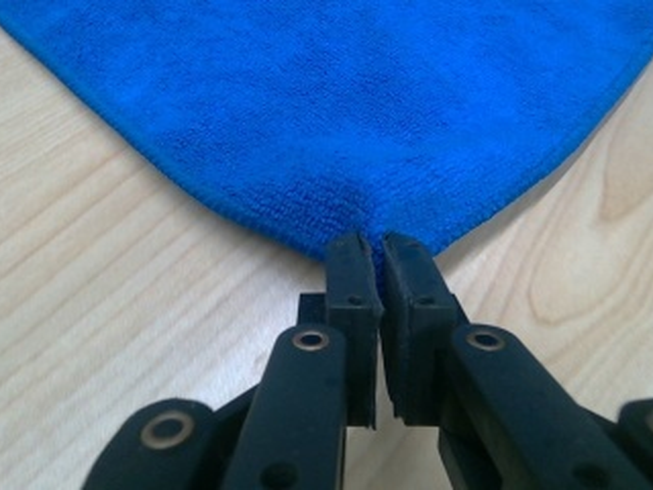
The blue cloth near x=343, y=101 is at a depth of 14.4 cm.
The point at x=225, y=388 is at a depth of 11.5 cm.
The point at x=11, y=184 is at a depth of 14.1 cm.
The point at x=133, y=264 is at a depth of 13.0 cm.
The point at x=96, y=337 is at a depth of 12.0 cm.
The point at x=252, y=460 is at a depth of 4.9 cm.
